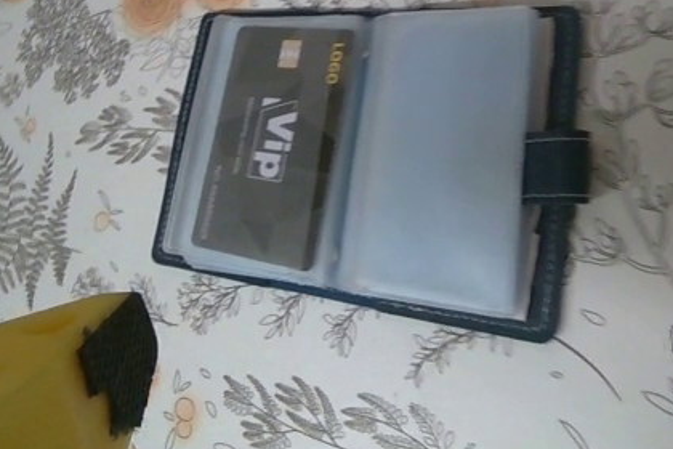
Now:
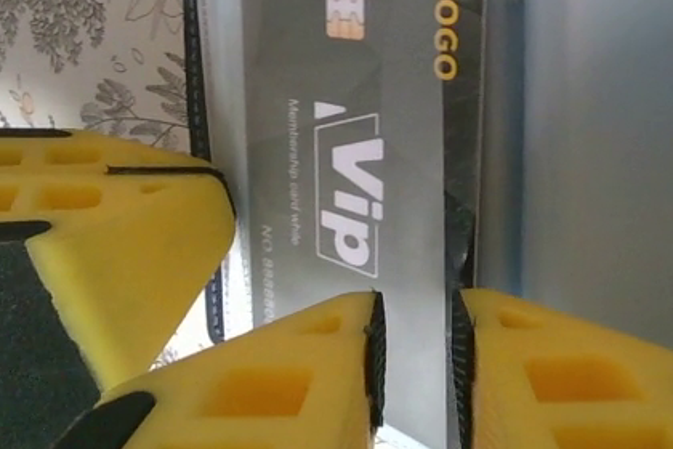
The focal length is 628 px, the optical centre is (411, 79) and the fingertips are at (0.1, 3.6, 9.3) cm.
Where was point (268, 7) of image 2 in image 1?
[248, 54]
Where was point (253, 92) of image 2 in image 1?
[229, 95]
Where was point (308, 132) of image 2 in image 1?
[256, 112]
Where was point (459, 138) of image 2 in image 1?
[333, 109]
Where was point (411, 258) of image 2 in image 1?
[300, 168]
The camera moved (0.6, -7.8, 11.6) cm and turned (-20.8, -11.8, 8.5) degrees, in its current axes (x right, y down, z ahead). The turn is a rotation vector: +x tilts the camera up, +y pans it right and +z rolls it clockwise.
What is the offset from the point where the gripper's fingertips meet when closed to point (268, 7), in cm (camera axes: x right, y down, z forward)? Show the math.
In image 1: (248, 54)
Lens distortion: small
Corrected for the turn = (248, 54) rotated by (20.8, 11.8, -8.5) degrees = (355, -167)
Parallax in y = -167 - 7 = -174 px
Pixels from centre = -167 - 79 = -246 px
Depth = (focal length * move down - pixels from centre * move ahead) / parallax = (628 * (-7.8) - (-246) * 11.6) / (-174) = (-4898.4 - (-2853.6)) / (-174) = -2044.8 / (-174) = 11.8 cm
Right of the camera = (x - centre x) * depth / focal length = (268 - 411) * 11.8 / 628 = -2.7 cm
Down from the camera = (y - centre y) * depth / focal length = (7 - 79) * 11.8 / 628 = -1.4 cm
Offset = (right, down, depth) - fingertips = (-2.7, -1.4, 11.8) - (0.1, 3.6, 9.3) = (-2.8, -5.0, 2.5) cm
Between the fingers? no
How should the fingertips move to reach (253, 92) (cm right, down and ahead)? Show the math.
In image 1: (229, 95)
Lens distortion: small
Corrected for the turn = (229, 95) rotated by (20.8, 11.8, -8.5) degrees = (345, -119)
Parallax in y = -119 - 92 = -211 px
Pixels from centre = -119 - 79 = -198 px
Depth = (focal length * move down - pixels from centre * move ahead) / parallax = (628 * (-7.8) - (-198) * 11.6) / (-211) = (-4898.4 - (-2296.8)) / (-211) = -2601.6 / (-211) = 12.3 cm
Right of the camera = (x - centre x) * depth / focal length = (253 - 411) * 12.3 / 628 = -3.1 cm
Down from the camera = (y - centre y) * depth / focal length = (92 - 79) * 12.3 / 628 = 0.3 cm
Offset = (right, down, depth) - fingertips = (-3.1, 0.3, 12.3) - (0.1, 3.6, 9.3) = (-3.2, -3.3, 3.0) cm
Between the fingers? no
